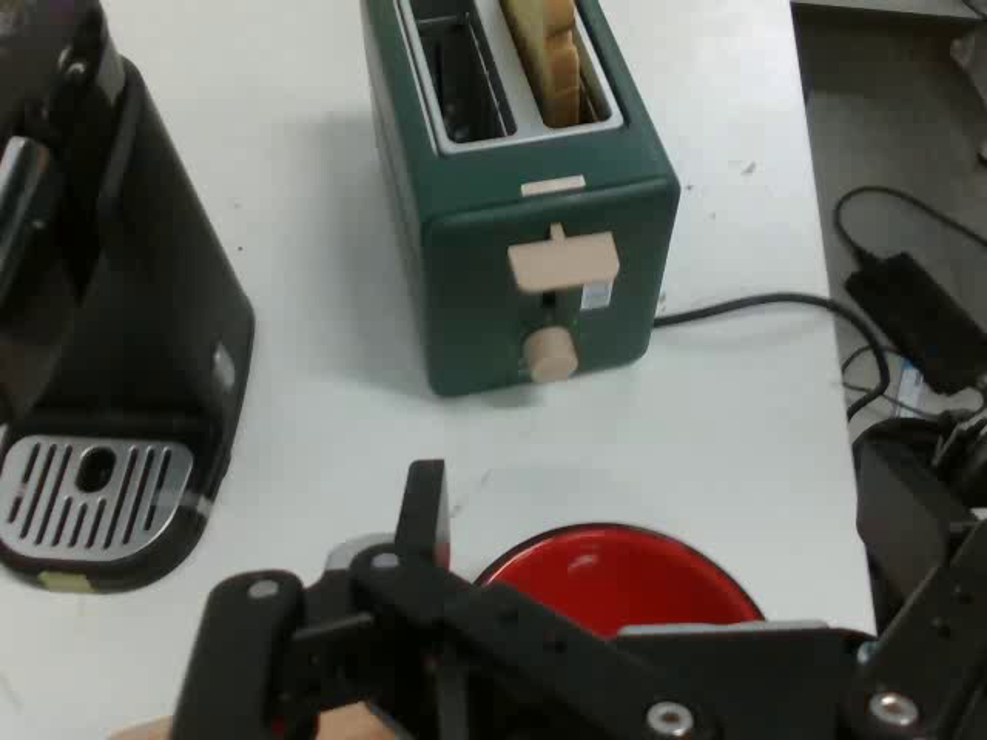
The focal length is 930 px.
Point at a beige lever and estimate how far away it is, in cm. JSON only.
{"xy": [563, 262], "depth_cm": 43.1}
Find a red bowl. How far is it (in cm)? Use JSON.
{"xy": [608, 577], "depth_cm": 48.6}
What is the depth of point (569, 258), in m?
0.432
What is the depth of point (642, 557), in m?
0.481
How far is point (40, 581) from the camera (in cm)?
48.9
